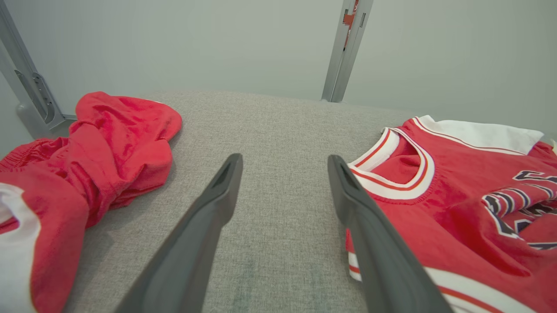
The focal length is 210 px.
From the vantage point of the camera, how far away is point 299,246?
6.68 inches

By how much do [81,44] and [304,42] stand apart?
0.684 meters

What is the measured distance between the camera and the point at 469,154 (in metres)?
0.246

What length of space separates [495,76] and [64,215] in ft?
3.289

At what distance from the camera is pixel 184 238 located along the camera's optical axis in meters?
0.063

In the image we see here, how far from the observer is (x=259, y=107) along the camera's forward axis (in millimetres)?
351

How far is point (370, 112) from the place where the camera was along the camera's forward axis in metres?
0.383

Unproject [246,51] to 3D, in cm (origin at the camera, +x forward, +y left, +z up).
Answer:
(63.2, 9.3, 29.3)

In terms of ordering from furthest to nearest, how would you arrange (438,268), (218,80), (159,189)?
(218,80), (159,189), (438,268)

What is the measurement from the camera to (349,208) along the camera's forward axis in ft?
0.256

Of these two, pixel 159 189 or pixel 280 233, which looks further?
pixel 159 189

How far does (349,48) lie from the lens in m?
0.617

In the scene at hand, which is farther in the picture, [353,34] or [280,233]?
[353,34]

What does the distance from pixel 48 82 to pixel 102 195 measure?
909mm

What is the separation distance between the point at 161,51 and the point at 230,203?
720mm

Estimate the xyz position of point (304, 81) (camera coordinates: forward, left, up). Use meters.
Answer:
(0.681, -0.088, 0.218)

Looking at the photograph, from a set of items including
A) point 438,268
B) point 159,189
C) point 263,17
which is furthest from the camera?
point 263,17

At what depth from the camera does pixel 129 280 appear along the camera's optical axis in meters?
0.142

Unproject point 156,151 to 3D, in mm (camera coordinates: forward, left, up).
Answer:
(200, 115, -2)

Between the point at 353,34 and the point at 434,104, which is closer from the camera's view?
the point at 353,34

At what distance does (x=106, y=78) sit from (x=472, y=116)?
126.4 centimetres

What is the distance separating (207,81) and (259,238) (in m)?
0.634

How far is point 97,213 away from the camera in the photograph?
155 millimetres
